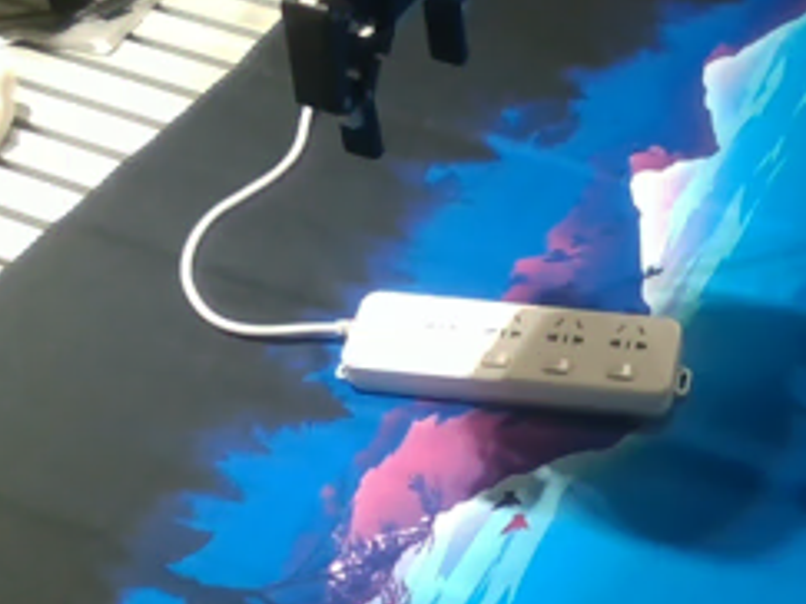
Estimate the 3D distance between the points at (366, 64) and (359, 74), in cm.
0.6
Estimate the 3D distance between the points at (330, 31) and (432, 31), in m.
0.13
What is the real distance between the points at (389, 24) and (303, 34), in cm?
4.9
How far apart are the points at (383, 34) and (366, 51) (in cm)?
1.2
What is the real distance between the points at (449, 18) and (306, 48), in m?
0.12
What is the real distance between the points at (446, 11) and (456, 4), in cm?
0.7
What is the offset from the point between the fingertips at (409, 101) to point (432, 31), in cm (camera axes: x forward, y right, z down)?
1.5, 1.1, -4.2
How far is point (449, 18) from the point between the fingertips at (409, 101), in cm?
5.1
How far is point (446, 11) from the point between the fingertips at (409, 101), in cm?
5.3
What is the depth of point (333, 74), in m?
0.74
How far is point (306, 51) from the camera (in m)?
0.74
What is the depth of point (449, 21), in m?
0.84
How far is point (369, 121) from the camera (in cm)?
78.5
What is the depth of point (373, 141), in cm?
79.5
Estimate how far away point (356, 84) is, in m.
0.77
